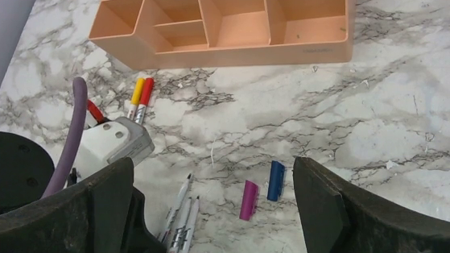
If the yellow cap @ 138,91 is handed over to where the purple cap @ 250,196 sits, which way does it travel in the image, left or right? right
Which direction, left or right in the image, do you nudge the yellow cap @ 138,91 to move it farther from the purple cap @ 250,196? left
